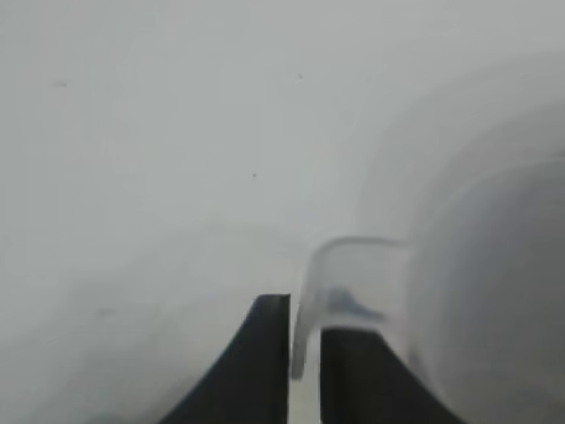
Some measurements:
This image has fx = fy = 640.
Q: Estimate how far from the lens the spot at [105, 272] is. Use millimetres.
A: 218
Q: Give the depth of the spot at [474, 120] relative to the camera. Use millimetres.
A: 262
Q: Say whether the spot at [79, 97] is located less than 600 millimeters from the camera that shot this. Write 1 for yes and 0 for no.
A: 1
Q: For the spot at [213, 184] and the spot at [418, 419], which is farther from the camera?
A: spot at [213, 184]
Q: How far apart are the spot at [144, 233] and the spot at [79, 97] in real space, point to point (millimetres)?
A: 79
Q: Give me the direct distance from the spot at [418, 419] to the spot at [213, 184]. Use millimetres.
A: 172
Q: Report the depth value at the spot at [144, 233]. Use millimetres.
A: 227
